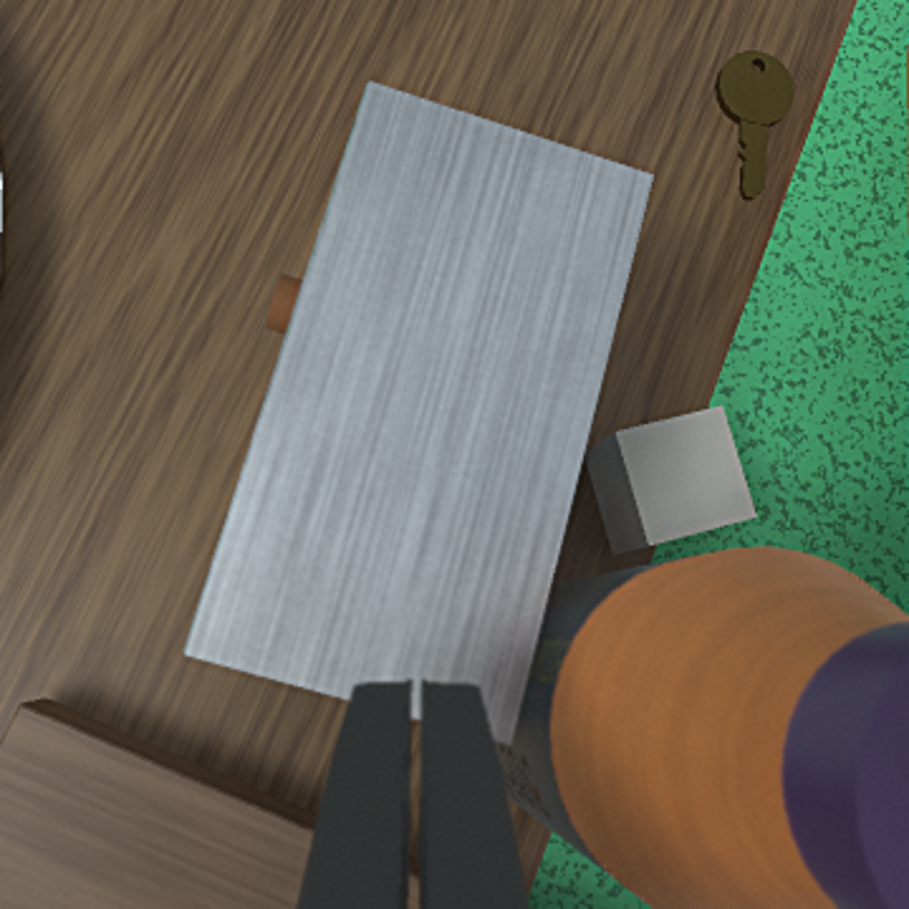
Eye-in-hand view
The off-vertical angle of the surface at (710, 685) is 22°.
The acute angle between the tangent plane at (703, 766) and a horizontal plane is 68°.
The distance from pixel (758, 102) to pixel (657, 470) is 11.0 cm.
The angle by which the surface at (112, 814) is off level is 0°.
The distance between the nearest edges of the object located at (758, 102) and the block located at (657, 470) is 6.3 cm.
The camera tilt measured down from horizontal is 77°.
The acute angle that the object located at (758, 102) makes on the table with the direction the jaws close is 75°.
